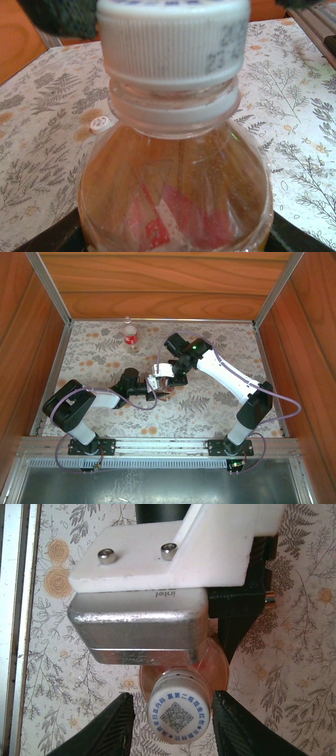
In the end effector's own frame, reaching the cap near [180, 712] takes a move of 3 mm to the right, 1 mm down and 6 mm back.
